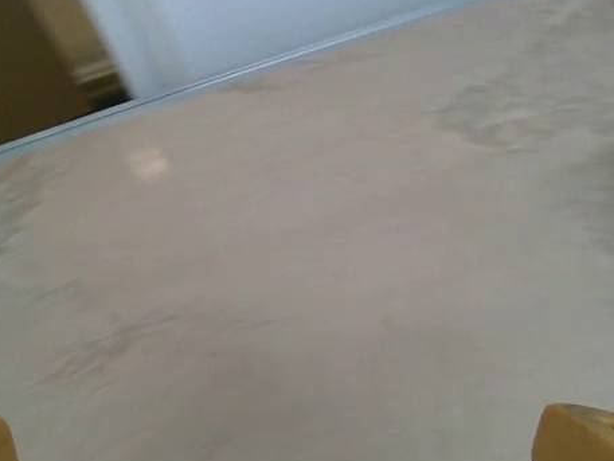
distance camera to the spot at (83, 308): 13.6 in.
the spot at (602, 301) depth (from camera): 10.9 in.
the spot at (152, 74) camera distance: 23.0 in.
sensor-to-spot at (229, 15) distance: 21.9 in.
